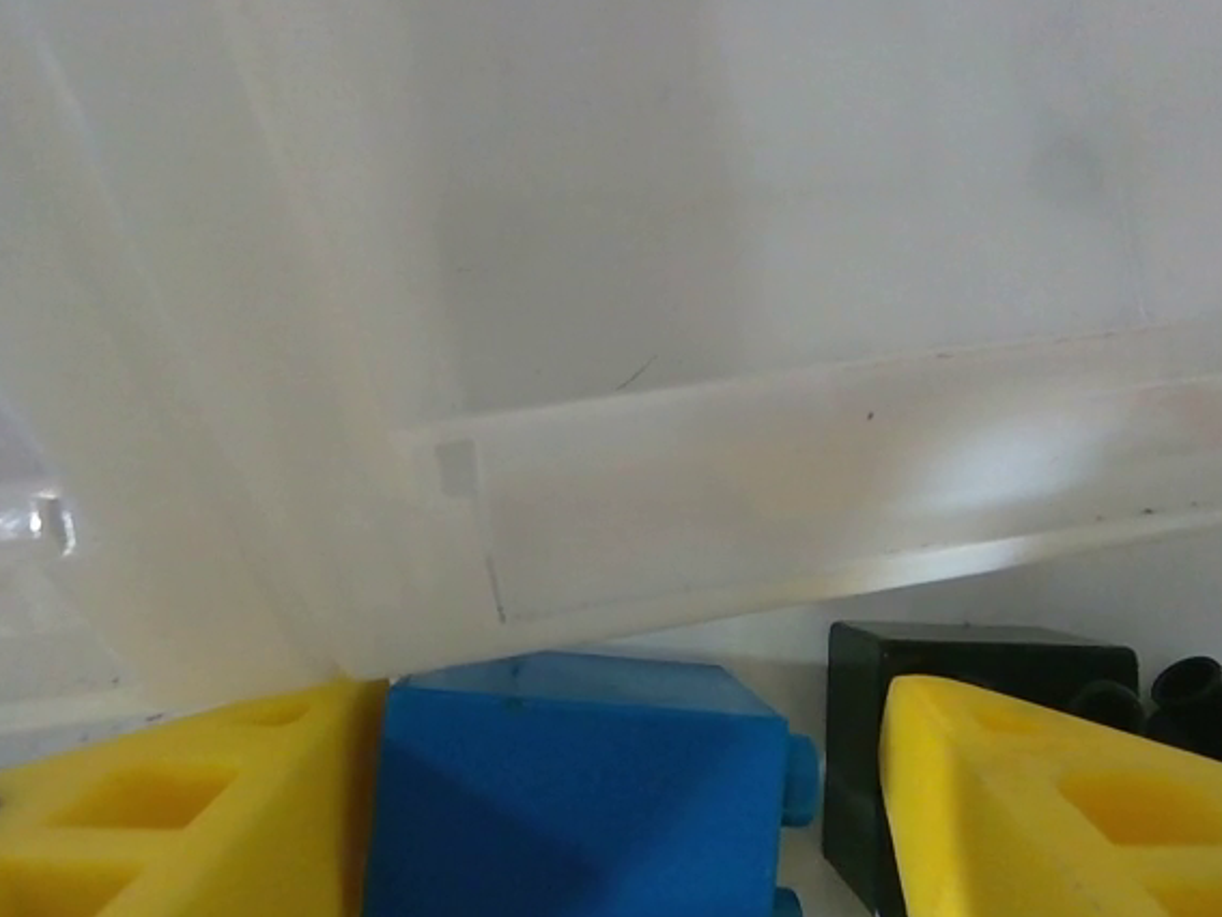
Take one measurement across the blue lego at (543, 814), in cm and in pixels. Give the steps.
True span ≈ 4.3 cm
Edges: (375, 814), (814, 814)
Span in the image = 814 - 375 = 439 px
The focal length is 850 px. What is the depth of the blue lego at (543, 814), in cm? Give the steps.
Distance from the camera = focal length × true span / span in the image = 850 × 4.3 / 439 = 8.3 cm
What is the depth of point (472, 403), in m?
0.110
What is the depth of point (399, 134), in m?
0.110
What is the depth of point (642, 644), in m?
0.108
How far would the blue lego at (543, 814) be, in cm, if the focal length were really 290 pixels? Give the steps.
Distance from the camera = focal length × true span / span in the image = 290 × 4.3 / 439 = 2.8 cm
